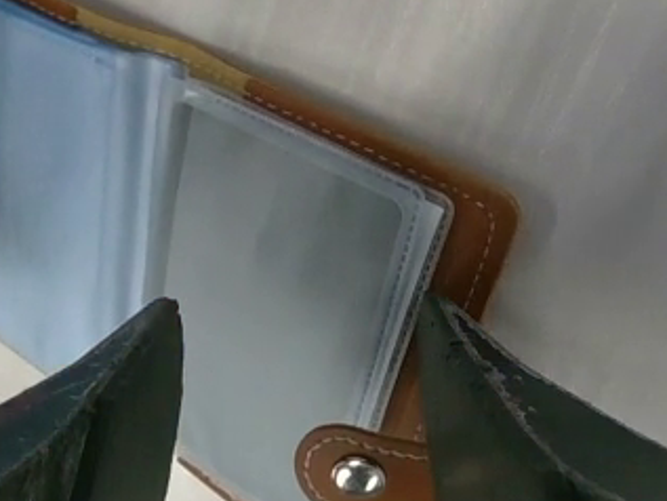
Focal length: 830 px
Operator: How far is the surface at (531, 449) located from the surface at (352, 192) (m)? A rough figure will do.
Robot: Around 0.08 metres.
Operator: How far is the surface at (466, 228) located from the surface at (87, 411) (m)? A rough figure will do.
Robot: Around 0.08 metres.
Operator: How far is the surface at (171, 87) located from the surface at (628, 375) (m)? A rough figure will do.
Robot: Around 0.10 metres.
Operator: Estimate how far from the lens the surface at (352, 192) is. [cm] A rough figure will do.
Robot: Close to 15 centimetres.
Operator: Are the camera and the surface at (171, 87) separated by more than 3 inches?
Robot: yes
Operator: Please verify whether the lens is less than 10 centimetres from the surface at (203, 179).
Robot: no
